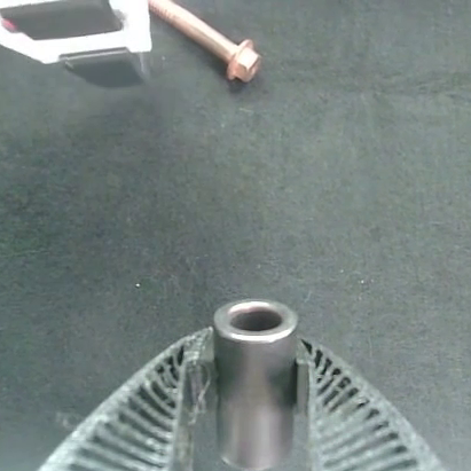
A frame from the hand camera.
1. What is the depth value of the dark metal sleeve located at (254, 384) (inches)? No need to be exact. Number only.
5
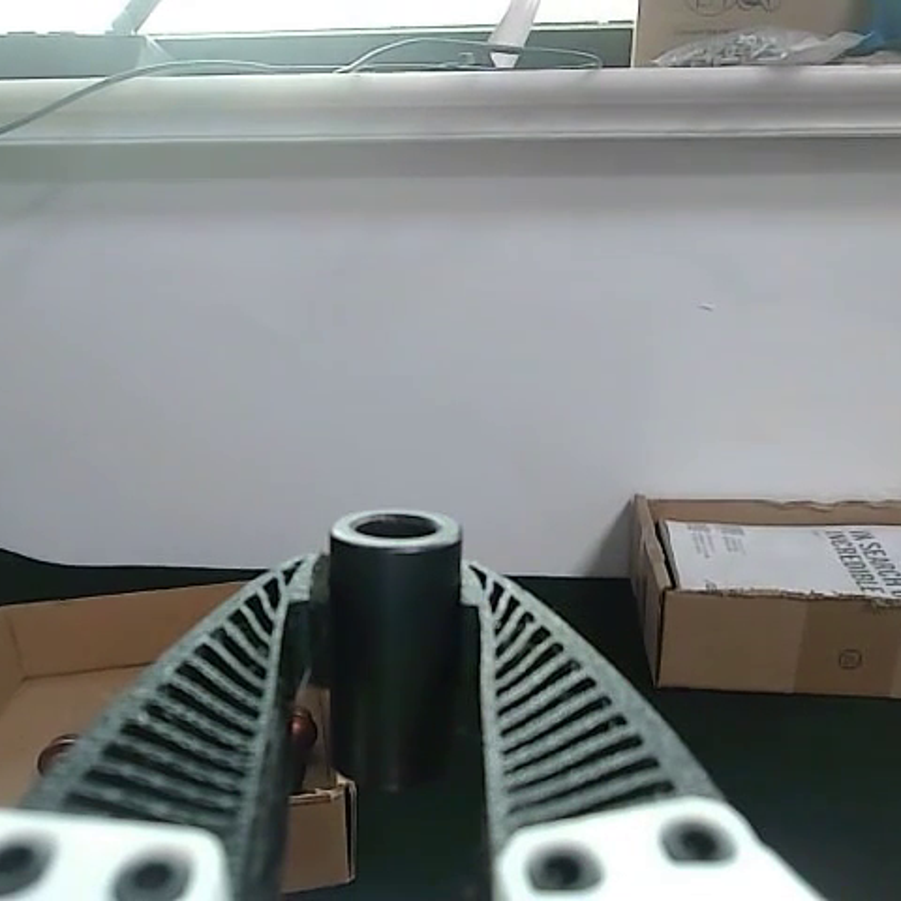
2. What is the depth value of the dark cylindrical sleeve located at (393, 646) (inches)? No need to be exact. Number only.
5
